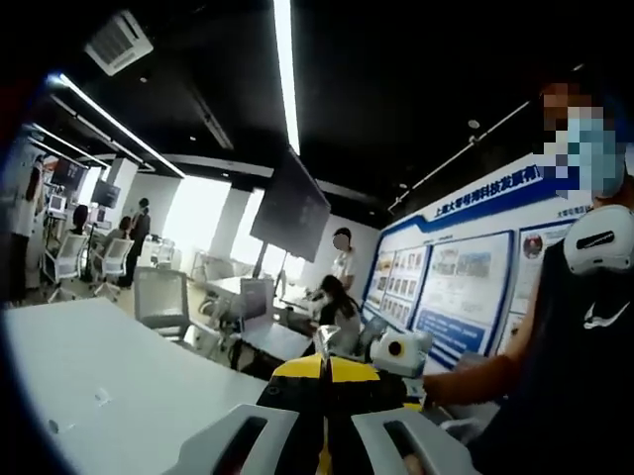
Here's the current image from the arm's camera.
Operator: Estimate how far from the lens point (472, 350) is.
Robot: Its depth is about 1.2 m.
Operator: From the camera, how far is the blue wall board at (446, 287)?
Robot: Looks like 1.8 m.
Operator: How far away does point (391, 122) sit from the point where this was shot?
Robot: 1.9 m.
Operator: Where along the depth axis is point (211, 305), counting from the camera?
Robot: Maybe 2.0 m.
